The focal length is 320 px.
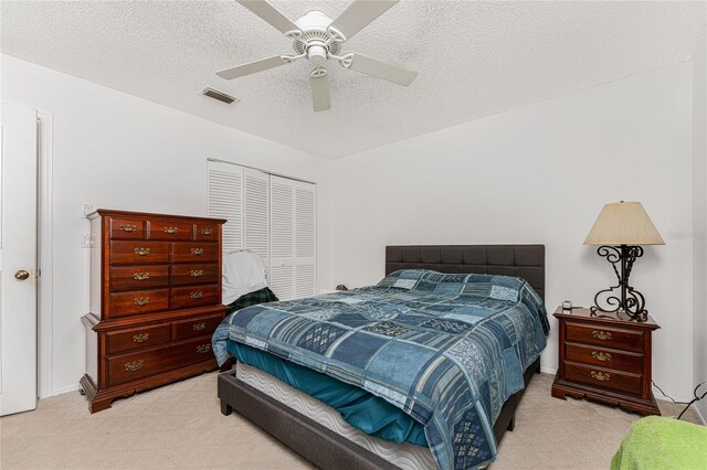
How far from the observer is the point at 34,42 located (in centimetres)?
230

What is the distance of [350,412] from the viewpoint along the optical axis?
58.4 inches

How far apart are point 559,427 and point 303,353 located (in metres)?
1.84

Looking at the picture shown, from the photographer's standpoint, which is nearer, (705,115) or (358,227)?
(705,115)

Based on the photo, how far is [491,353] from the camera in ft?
5.49

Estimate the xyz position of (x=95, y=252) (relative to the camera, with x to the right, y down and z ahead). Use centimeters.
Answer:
(-220, 15, 269)

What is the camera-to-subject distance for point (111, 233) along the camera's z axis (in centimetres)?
252

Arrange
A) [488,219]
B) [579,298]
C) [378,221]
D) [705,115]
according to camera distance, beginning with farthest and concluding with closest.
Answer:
[378,221], [488,219], [579,298], [705,115]

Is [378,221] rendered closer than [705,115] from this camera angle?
No

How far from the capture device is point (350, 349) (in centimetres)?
157

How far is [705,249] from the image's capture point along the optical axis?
7.28 ft

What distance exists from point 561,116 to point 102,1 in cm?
377

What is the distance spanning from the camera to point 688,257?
2.51m

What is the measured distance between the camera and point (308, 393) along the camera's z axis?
1696mm

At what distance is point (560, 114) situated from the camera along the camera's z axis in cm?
310

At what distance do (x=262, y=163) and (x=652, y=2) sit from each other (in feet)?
12.7

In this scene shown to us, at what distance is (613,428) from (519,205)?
2022 mm

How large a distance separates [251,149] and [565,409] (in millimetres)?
4182

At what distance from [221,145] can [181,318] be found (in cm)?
208

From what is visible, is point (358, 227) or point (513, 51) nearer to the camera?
point (513, 51)

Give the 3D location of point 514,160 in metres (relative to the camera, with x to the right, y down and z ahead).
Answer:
(1.72, -0.80, 3.38)

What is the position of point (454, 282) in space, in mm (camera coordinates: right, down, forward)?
(1024, 487, 3197)

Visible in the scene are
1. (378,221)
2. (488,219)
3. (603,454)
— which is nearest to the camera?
(603,454)
